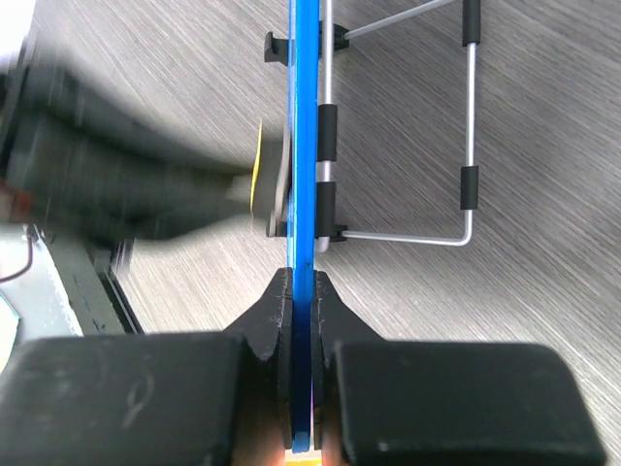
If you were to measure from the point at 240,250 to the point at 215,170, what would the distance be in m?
0.190

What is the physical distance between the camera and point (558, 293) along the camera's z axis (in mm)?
223

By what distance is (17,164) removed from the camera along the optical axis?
140 mm

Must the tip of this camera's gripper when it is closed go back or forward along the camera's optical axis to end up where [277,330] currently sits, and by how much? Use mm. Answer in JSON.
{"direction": "back", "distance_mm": 63}

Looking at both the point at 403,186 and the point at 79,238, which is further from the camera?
the point at 403,186

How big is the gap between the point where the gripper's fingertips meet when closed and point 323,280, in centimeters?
2.1

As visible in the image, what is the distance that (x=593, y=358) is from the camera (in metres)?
0.215

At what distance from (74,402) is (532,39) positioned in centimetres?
27.8

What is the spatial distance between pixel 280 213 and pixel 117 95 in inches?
16.80

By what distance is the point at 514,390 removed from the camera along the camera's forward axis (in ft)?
0.103

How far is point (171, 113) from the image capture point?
0.440m

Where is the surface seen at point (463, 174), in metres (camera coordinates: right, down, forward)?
(0.099, -0.038, 0.247)

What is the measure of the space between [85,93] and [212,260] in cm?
26.3

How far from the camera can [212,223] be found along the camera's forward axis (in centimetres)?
22.4

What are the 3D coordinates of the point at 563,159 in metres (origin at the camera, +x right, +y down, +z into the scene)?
(0.146, -0.042, 0.219)

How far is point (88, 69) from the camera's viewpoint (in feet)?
1.830

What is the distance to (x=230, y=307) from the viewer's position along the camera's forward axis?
1.297 ft

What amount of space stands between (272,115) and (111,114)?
0.643 ft

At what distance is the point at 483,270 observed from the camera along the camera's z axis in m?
0.247

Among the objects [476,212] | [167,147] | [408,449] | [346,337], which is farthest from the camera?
[476,212]

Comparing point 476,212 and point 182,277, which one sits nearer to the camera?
point 476,212

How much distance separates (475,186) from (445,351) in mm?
234

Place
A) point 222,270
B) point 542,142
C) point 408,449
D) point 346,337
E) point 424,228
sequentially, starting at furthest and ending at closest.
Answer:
1. point 222,270
2. point 424,228
3. point 542,142
4. point 346,337
5. point 408,449

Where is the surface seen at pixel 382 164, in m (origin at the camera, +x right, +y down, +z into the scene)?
(0.053, -0.051, 0.287)

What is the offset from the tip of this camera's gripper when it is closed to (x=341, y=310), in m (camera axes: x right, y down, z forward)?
(0.010, 0.002, -0.049)

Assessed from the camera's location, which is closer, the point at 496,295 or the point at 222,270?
the point at 496,295

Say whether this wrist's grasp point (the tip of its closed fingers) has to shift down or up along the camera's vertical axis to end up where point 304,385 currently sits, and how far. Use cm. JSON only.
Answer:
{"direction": "down", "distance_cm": 2.3}
